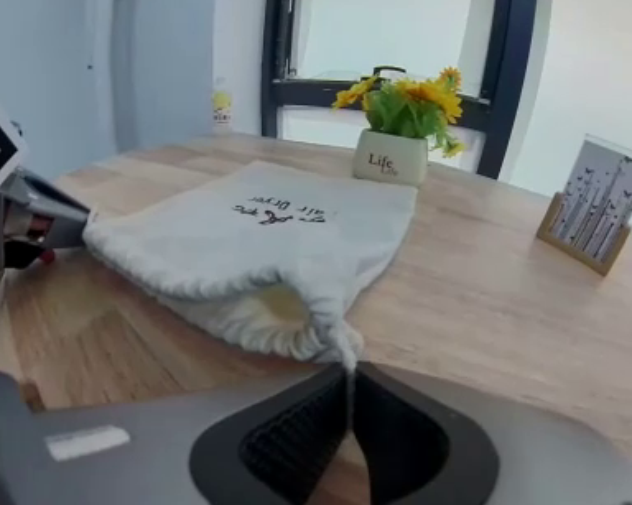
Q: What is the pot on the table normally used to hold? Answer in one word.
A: Plants
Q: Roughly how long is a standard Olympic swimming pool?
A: A standard Olympic swimming pool is 50 metres long.
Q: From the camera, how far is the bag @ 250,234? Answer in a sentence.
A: The estimated depth of the bag @ 250,234 from the camera is 7.5 inches.
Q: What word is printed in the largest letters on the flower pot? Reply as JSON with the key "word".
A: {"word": "Life"}
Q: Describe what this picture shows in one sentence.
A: A gripper holds the drawstring of a white cloth bag lying on a wooden table, with a pot of yellow flowers and a small framed card behind it and another gripper at the left.
